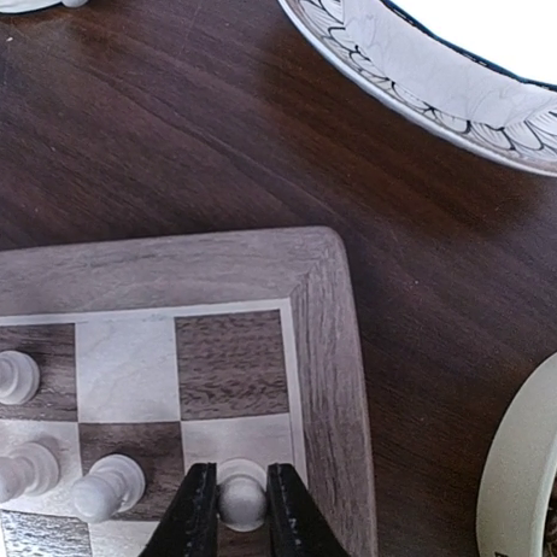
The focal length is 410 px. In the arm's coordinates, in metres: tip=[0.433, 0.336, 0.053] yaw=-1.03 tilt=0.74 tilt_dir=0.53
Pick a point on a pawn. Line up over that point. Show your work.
Pawn: pixel (112, 487)
Going straight down, the gripper lands at: (241, 483)
Gap right in the picture ≈ -0.031 m
Gap up in the picture ≈ 0.000 m
Picture right, in the arm's axes = (cos(yaw), sin(yaw)) = (cos(-1.03), sin(-1.03)) = (0.515, -0.857)
Picture up, in the arm's axes = (-sin(yaw), cos(yaw)) = (0.857, 0.515)
Move = gap right × picture right + gap up × picture up = -0.031 × (0.515, -0.857) + 0.000 × (0.857, 0.515) = (-0.016, 0.027) m
Goal = tip + move = (0.433, 0.336) + (-0.016, 0.027) = (0.417, 0.363) m
Distance to move = √((-0.016)² + 0.027²) = 0.031 m
Already lined up (within 0.02 m)? 0.031 ≥ 0.02, so no
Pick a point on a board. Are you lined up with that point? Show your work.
Board: pixel (195, 349)
Going straight down, the gripper lands at: (241, 483)
Gap right in the picture ≈ -0.012 m
Gap up in the picture ≈ 0.036 m
Picture right, in the arm's axes = (cos(yaw), sin(yaw)) = (cos(-1.03), sin(-1.03)) = (0.515, -0.857)
Picture up, in the arm's axes = (-sin(yaw), cos(yaw)) = (0.857, 0.515)
Move = gap right × picture right + gap up × picture up = -0.012 × (0.515, -0.857) + 0.036 × (0.857, 0.515) = (0.025, 0.029) m
Goal = tip + move = (0.433, 0.336) + (0.025, 0.029) = (0.458, 0.365) m
Distance to move = √(0.025² + 0.029²) = 0.038 m
Lined up (within 0.02 m)? 0.038 ≥ 0.02, so no
